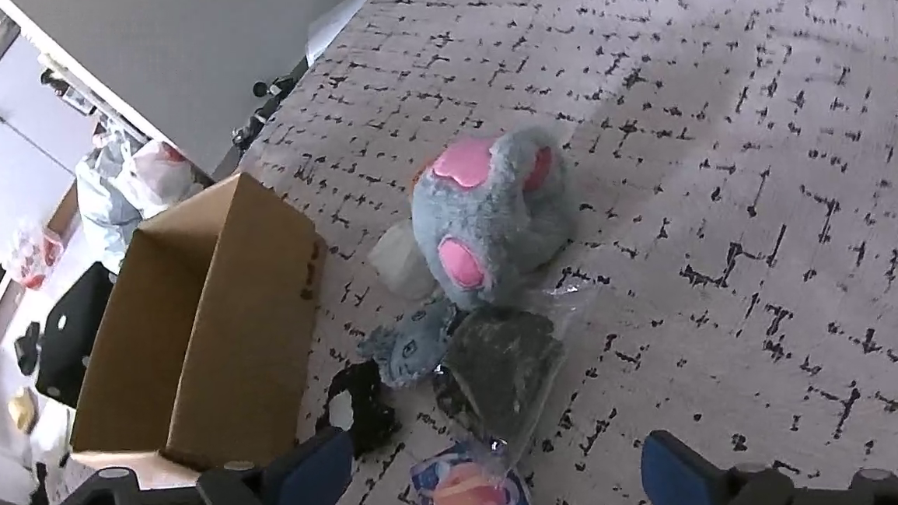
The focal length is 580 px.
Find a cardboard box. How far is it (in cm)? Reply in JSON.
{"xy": [196, 376], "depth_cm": 29.3}
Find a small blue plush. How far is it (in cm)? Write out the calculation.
Position in the image: (494, 204)
Opposite edges: (480, 139), (510, 302)
Apparent span = √((510 − 480)² + (302 − 139)²) = 166 px
Physical span ≈ 8.5 cm
Depth = focal length × physical span ÷ apparent span = 580 × 8.5 ÷ 166 = 29.7 cm
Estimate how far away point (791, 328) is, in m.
0.241
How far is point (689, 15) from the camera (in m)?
0.367
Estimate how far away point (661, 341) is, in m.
0.268
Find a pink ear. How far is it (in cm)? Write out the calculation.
Position in the image: (459, 260)
Opposite edges: (441, 241), (478, 287)
Apparent span = √((478 − 441)² + (287 − 241)²) = 59 px
Physical span ≈ 2.9 cm
Depth = focal length × physical span ÷ apparent span = 580 × 2.9 ÷ 59 = 28.5 cm
